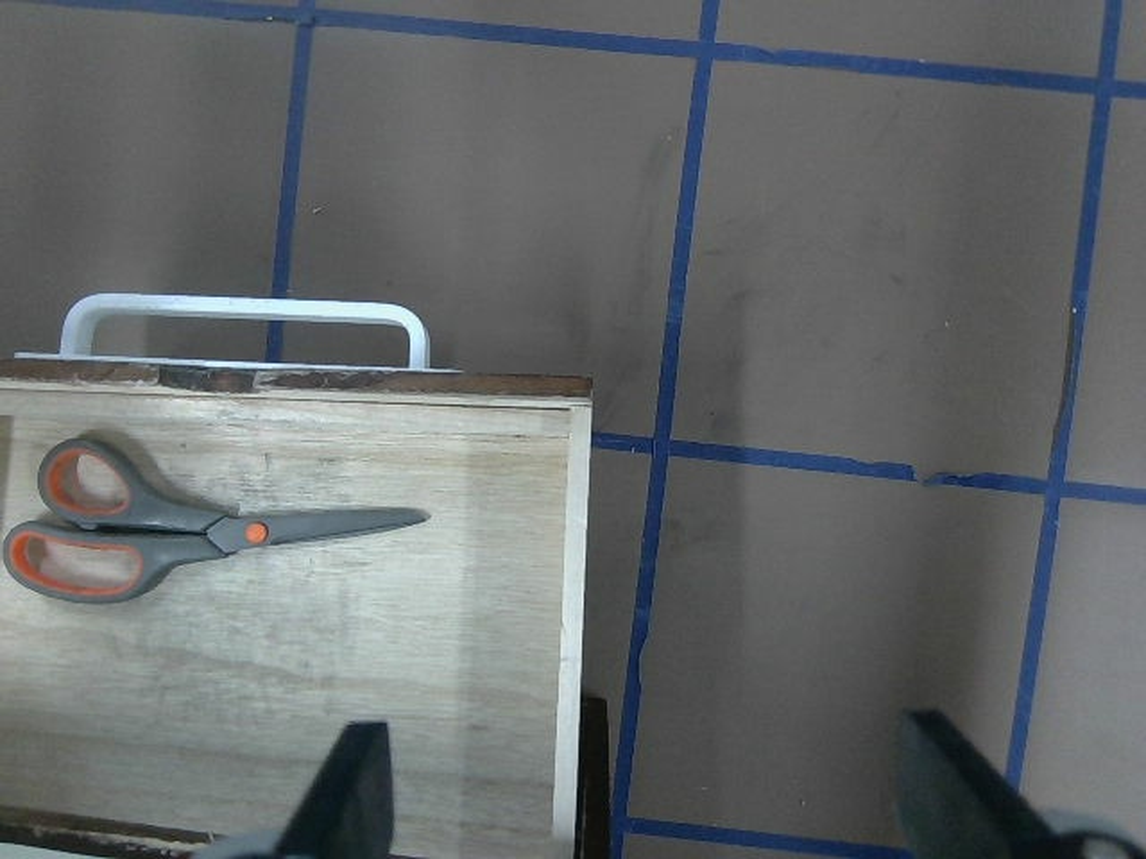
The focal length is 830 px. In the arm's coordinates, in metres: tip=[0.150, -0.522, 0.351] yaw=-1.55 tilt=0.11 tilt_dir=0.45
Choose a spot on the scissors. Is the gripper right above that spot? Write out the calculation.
Scissors: pixel (136, 532)
Where the gripper would land: (624, 527)
Offset right in the image ≈ -0.237 m
Offset up in the image ≈ 0.013 m
Image right, in the arm's axes = (cos(yaw), sin(yaw)) = (cos(-1.55), sin(-1.55)) = (0.021, -1.000)
Image up, in the arm's axes = (-sin(yaw), cos(yaw)) = (1.000, 0.021)
Move = offset right · image right + offset up · image up = -0.237 · (0.021, -1.000) + 0.013 · (1.000, 0.021) = (0.008, 0.237) m
New position = tip + move = (0.150, -0.522) + (0.008, 0.237) = (0.158, -0.285) m
Length of the move = √(0.008² + 0.237²) = 0.237 m
Lined up (within 0.02 m)? 0.237 ≥ 0.02, so no
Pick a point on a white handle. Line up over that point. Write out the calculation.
White handle: pixel (90, 312)
Where the gripper would land: (624, 527)
Offset right in the image ≈ -0.248 m
Offset up in the image ≈ 0.118 m
Image right, in the arm's axes = (cos(yaw), sin(yaw)) = (cos(-1.55), sin(-1.55)) = (0.021, -1.000)
Image up, in the arm's axes = (-sin(yaw), cos(yaw)) = (1.000, 0.021)
Move = offset right · image right + offset up · image up = -0.248 · (0.021, -1.000) + 0.118 · (1.000, 0.021) = (0.113, 0.250) m
New position = tip + move = (0.150, -0.522) + (0.113, 0.250) = (0.263, -0.272) m
Length of the move = √(0.113² + 0.250²) = 0.274 m
Already lined up (within 0.02 m)? 0.274 ≥ 0.02, so no
